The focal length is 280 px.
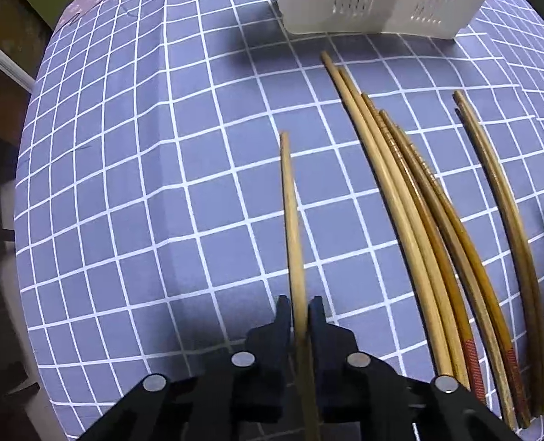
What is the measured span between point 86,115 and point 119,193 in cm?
7.5

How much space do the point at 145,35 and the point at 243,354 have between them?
223 mm

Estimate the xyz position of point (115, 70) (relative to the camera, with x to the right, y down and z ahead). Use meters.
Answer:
(-0.117, -0.111, 0.164)

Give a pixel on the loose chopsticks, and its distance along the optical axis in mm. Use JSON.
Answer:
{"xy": [430, 230], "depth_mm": 126}

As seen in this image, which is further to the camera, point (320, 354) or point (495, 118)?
point (495, 118)

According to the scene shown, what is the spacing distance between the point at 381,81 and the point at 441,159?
58mm

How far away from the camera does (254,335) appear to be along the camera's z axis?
0.09 meters

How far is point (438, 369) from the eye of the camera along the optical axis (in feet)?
0.37

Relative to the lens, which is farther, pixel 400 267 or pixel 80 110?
pixel 80 110

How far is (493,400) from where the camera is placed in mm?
106

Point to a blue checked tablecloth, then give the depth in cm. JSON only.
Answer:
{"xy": [154, 193], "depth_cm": 14.2}

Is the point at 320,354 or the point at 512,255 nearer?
the point at 320,354

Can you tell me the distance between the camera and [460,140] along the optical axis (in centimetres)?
13.6

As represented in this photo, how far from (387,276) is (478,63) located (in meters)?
0.18

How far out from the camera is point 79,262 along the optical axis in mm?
139

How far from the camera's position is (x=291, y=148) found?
141 mm

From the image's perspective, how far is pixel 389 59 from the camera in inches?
5.84

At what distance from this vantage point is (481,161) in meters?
0.13

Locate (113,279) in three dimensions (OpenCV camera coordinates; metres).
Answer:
(-0.088, 0.031, 0.136)
